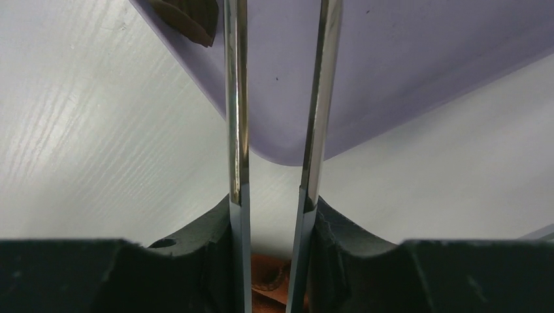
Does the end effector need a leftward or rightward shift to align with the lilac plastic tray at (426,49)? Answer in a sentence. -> In the photo, the lilac plastic tray is found to the right of the gripper.
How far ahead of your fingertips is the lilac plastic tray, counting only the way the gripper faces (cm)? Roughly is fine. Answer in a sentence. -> In the gripper's forward direction, the gap from the tips to the lilac plastic tray measures 4 centimeters.
